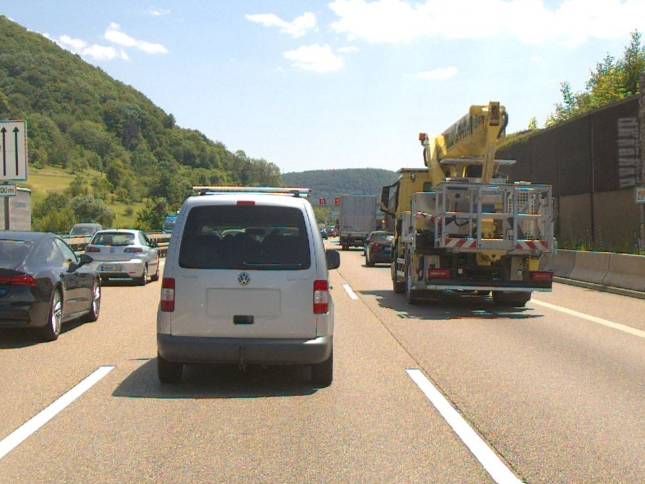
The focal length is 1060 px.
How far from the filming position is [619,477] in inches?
262

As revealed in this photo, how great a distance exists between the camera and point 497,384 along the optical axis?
1047cm

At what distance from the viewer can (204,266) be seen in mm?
9744

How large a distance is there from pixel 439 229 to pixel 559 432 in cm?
1353

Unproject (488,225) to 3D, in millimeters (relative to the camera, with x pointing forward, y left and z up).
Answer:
(19700, -3071, 294)

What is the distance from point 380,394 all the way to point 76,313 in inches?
285

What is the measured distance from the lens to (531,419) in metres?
8.57

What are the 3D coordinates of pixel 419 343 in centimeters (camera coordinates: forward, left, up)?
(1421, -130, -129)

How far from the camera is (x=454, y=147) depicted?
22935mm

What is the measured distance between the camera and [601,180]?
3658 centimetres

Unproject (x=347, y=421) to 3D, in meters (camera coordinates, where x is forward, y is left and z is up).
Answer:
(8.53, -0.20, -1.36)

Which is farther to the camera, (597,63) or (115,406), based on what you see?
(597,63)

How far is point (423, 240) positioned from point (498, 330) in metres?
4.85

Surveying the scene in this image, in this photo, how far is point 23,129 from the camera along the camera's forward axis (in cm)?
2913

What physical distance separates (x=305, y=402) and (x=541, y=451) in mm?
2612

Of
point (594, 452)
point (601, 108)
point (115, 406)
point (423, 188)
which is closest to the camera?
point (594, 452)

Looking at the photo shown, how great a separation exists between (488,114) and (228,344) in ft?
37.0

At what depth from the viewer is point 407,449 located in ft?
24.4

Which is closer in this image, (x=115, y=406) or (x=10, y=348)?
(x=115, y=406)

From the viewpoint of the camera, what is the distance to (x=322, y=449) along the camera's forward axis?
738 cm

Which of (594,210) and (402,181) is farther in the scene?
(594,210)

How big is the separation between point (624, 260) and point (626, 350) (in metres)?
14.9

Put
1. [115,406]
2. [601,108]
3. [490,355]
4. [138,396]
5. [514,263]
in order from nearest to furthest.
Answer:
[115,406], [138,396], [490,355], [514,263], [601,108]
